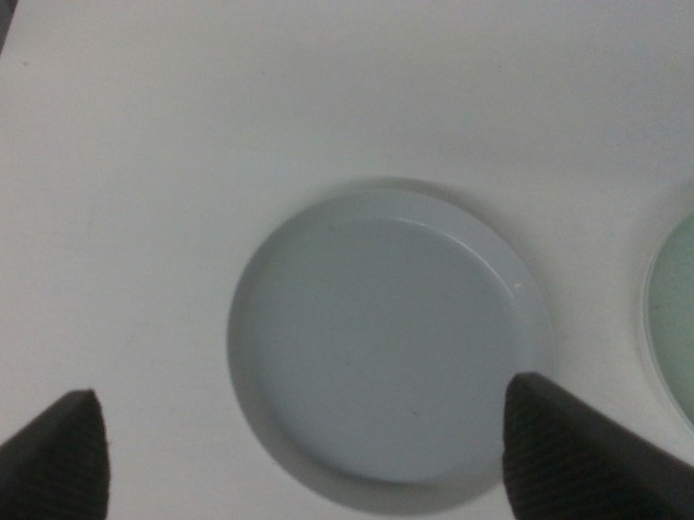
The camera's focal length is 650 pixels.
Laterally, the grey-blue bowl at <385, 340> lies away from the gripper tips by 2.0 in right.
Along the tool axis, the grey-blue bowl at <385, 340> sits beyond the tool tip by 9.1 in.
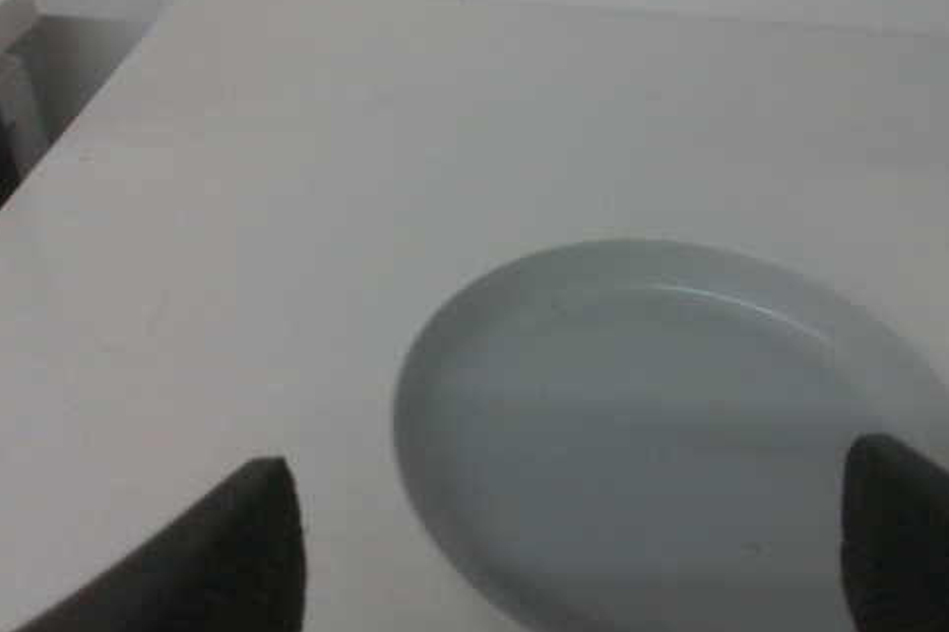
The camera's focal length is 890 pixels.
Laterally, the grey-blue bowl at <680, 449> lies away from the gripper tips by 1.5 in right.
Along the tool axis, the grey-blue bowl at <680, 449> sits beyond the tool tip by 5.9 in.
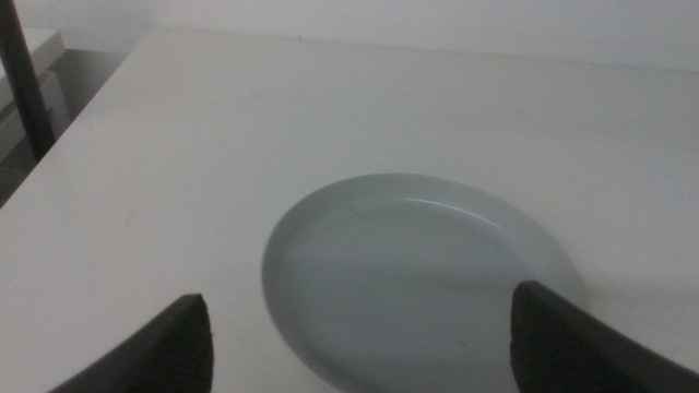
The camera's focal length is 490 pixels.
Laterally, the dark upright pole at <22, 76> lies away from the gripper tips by 9.8 in left.
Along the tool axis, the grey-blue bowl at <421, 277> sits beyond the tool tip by 6.2 in.
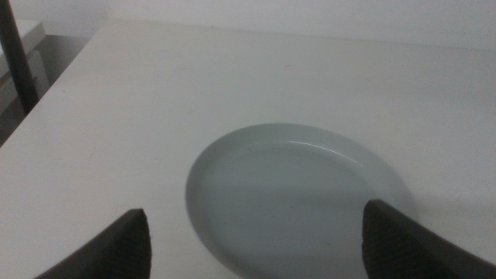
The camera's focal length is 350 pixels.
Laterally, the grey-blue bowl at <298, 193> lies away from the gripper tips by 1.5 in right.
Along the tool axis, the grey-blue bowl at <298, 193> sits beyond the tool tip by 6.4 in.
